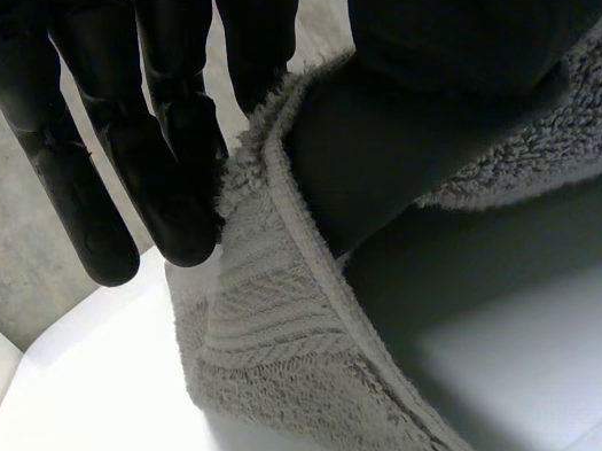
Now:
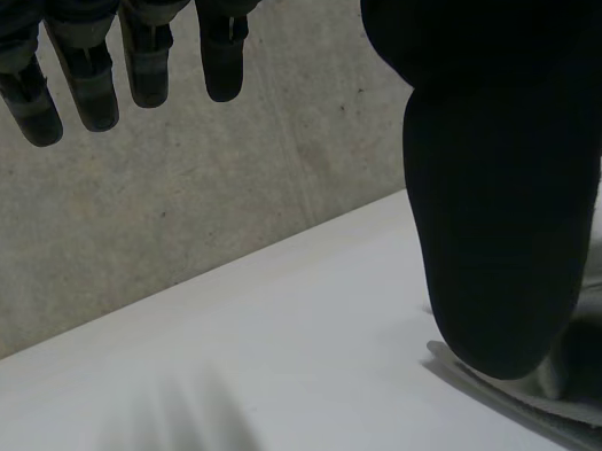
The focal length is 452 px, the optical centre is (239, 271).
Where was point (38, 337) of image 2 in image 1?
[94, 285]
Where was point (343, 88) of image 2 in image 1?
out of view
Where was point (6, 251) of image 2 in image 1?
[38, 211]
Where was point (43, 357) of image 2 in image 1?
[101, 301]
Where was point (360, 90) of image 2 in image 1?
out of view
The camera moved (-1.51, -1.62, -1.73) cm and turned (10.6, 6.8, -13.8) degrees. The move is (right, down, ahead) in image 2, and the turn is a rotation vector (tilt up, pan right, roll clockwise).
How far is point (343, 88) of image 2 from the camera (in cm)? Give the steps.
Same point in image 1: out of view, so can't triangulate
Depth: about 67.2 cm
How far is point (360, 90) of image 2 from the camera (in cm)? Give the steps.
Same point in image 1: out of view, so can't triangulate
Depth: about 68.0 cm
